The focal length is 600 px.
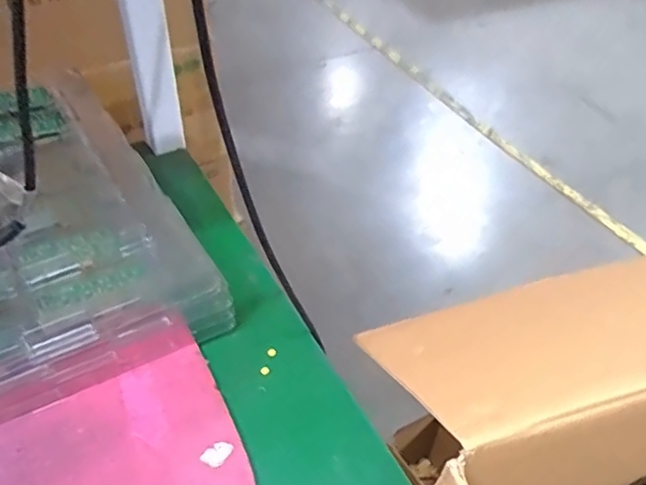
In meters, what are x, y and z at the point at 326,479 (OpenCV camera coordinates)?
(0.002, 0.180, 0.443)

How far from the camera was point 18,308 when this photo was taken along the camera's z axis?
1.662ft

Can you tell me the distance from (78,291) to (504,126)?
77.47 inches

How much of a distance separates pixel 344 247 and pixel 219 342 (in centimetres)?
126.1

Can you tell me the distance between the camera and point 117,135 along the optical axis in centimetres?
66.3

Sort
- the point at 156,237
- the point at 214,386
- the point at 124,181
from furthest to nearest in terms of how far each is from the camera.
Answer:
the point at 124,181 → the point at 156,237 → the point at 214,386

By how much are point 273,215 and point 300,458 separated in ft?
4.072

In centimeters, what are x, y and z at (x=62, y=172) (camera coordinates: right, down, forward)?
(-28.1, -7.3, 64.8)

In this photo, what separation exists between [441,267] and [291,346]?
133.3 cm

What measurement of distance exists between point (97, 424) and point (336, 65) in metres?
2.302

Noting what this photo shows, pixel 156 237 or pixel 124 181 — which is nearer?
pixel 156 237

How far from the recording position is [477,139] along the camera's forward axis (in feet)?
7.211

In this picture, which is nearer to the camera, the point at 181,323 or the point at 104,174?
the point at 181,323

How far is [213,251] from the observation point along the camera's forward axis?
24.84 inches

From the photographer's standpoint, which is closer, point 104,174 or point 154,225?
point 154,225

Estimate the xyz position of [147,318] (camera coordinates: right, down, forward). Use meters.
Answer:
(-0.147, 0.065, 0.496)

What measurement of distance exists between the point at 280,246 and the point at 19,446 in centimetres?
115.0

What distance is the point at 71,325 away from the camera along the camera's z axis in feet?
1.531

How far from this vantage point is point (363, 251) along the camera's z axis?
182.9 cm

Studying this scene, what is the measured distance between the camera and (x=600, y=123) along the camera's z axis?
7.443ft

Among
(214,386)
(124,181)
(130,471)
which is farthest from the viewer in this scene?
(124,181)

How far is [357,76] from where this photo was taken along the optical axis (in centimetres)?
256.2

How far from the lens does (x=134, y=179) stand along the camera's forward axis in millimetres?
603
